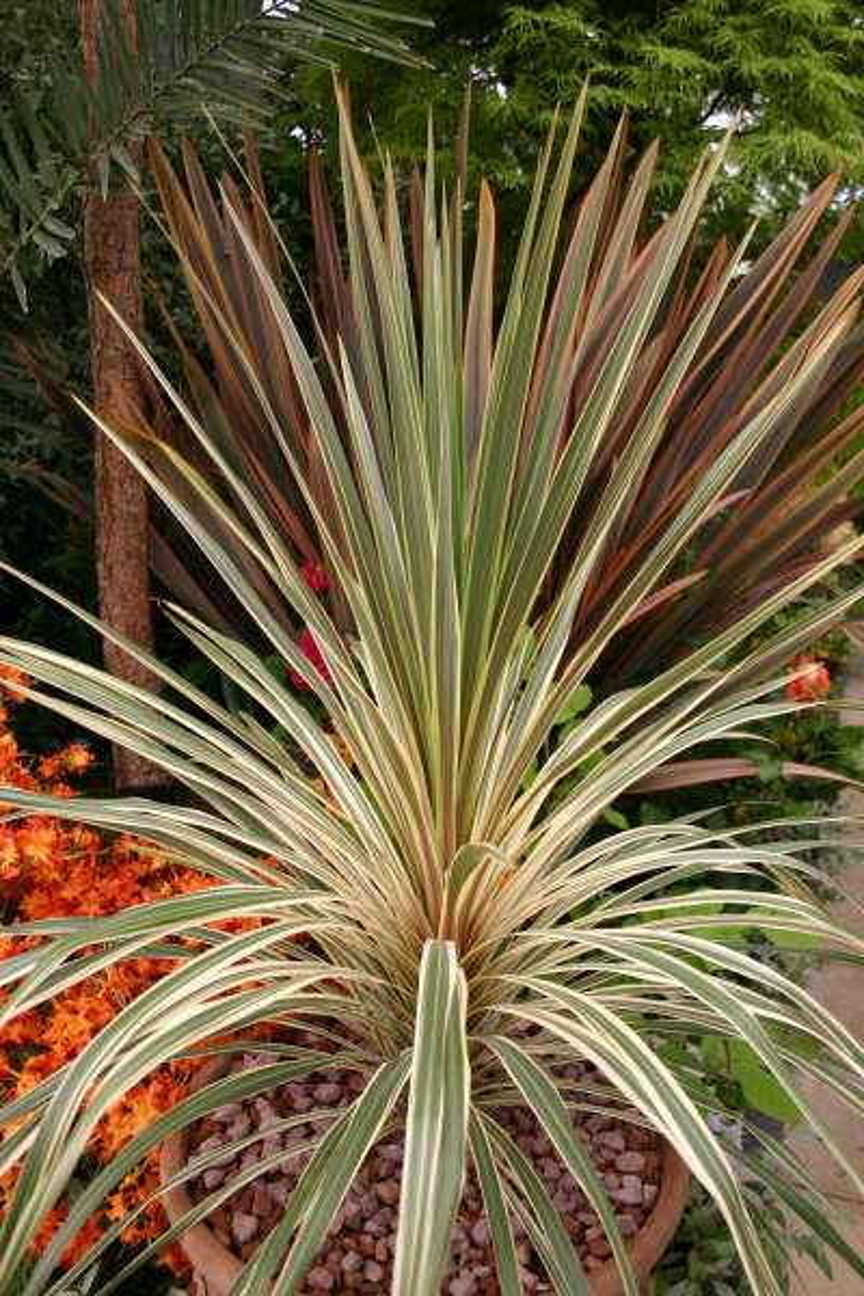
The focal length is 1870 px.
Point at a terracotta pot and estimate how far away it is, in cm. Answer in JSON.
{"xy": [232, 1266], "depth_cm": 149.8}
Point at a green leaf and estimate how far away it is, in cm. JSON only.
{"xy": [761, 1085], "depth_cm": 162.4}
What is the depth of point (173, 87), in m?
1.883
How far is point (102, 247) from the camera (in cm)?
203.3
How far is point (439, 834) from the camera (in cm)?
157.7
